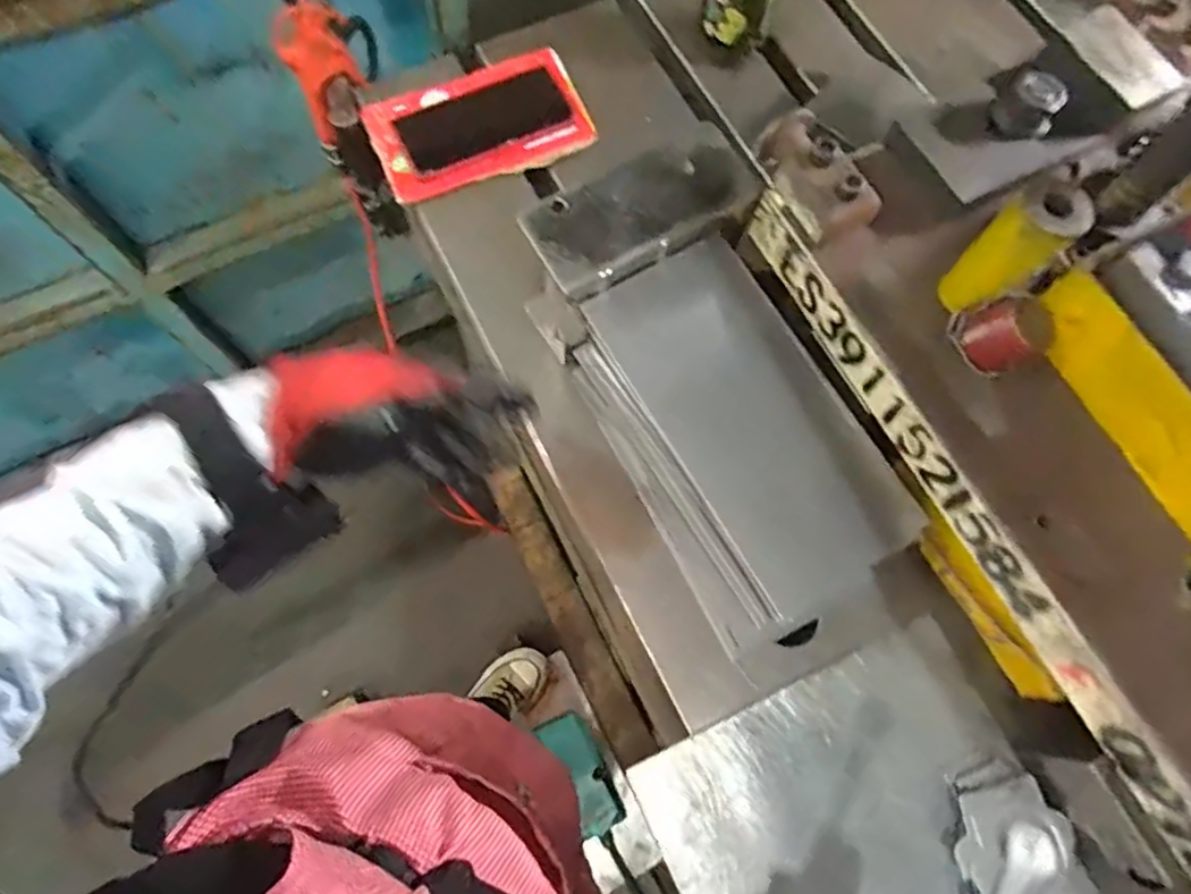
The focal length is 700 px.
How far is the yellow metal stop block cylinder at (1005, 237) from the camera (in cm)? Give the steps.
Edges: (943, 308), (1080, 187)
True span ~ 11.1 cm
Span in pixels = sqrt((1080 - 943)**2 + (308 - 187)**2) = 183 px
Distance from the camera = focal length * true span / span in pixels = 700 * 11.1 / 183 = 42.5 cm
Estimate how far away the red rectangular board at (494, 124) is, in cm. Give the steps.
Edges: (378, 160), (579, 96)
True span ~ 19.7 cm
Span in pixels = sqrt((579 - 378)**2 + (160 - 96)**2) = 211 px
Distance from the camera = focal length * true span / span in pixels = 700 * 19.7 / 211 = 65.4 cm
